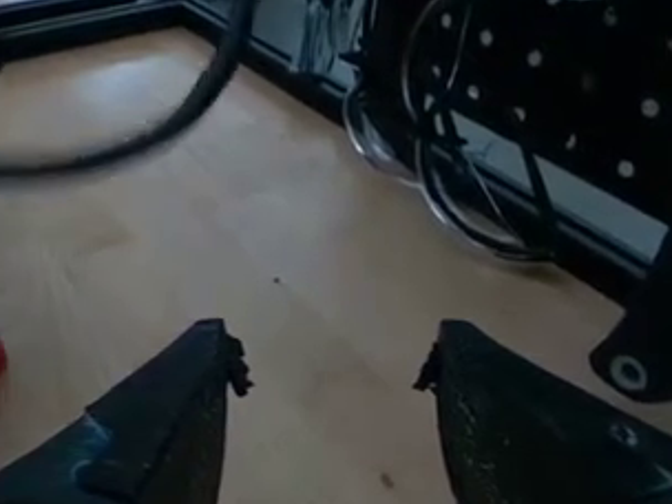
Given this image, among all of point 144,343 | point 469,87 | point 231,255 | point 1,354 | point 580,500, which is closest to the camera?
point 580,500

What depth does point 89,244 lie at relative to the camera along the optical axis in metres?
0.36

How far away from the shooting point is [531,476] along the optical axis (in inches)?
2.99

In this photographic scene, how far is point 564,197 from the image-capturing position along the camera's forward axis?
0.39 metres

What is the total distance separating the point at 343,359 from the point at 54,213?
181 millimetres

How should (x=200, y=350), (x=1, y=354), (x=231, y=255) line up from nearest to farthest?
1. (x=200, y=350)
2. (x=1, y=354)
3. (x=231, y=255)

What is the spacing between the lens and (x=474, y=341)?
0.10 metres

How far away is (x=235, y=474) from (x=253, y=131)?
25.9 cm

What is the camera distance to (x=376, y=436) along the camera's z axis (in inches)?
11.15

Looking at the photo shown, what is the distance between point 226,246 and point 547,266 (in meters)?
0.16

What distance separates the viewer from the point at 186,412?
7.3 cm

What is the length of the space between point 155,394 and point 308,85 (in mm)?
439

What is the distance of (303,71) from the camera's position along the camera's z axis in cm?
50.3

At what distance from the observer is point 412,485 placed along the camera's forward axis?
0.879 feet

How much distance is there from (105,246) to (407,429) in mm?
177

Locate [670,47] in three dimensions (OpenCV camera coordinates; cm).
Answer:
(14.3, -8.9, 32.3)

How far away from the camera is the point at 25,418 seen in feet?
0.89

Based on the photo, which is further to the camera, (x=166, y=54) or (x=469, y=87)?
(x=166, y=54)

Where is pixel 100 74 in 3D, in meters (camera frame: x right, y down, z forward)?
(-0.176, -0.133, 0.517)

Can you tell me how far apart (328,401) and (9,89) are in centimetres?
34.5

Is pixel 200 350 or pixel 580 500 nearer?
pixel 580 500

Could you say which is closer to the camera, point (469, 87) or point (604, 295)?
point (604, 295)

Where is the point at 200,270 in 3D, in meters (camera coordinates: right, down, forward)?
(-0.067, 0.009, 0.351)
